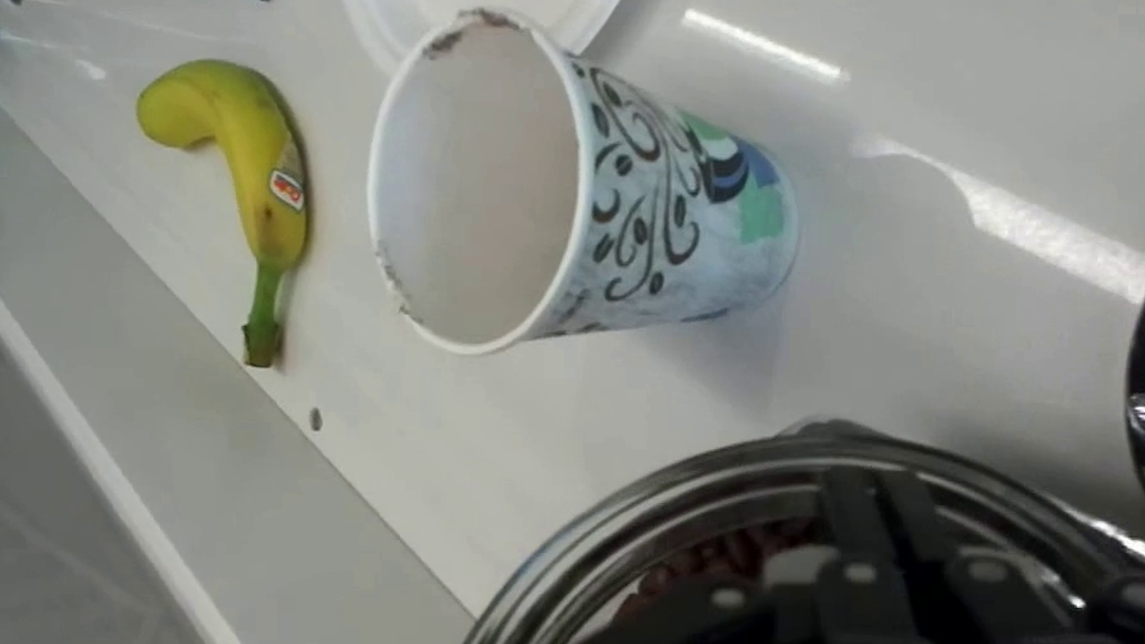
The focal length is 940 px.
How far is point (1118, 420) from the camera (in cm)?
25.7
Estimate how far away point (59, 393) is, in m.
0.465
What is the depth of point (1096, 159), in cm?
25.5
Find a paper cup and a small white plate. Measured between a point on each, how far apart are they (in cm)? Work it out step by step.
Paper cup: at (627, 198), depth ≈ 23.0 cm
Small white plate: at (394, 25), depth ≈ 42.1 cm
Difference across the image ≈ 17.3 cm
Depth difference = 42.1 - 23.0 = 19.1 cm
Straight-line distance = √(difference across the image² + depth difference²) = √(17.3² + 19.1²) = 25.8 cm
